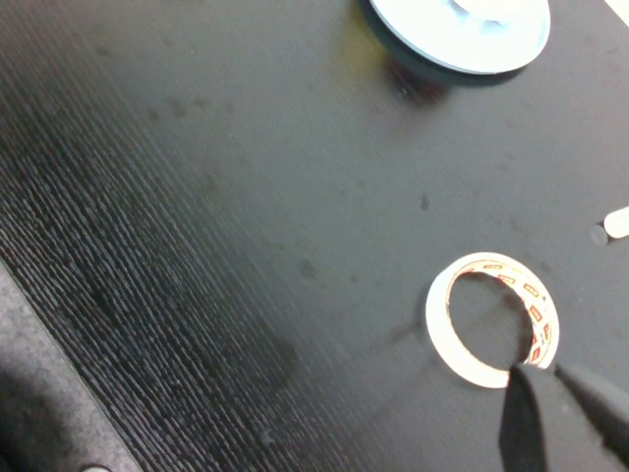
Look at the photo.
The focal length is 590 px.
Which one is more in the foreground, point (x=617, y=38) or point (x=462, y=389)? point (x=462, y=389)
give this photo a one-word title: tabletop
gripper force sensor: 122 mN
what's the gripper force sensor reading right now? the gripper force sensor reads 122 mN.
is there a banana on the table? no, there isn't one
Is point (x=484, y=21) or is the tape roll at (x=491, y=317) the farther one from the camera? point (x=484, y=21)
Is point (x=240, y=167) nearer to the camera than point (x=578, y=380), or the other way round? point (x=578, y=380)
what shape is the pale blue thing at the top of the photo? it looks round, like a disc.
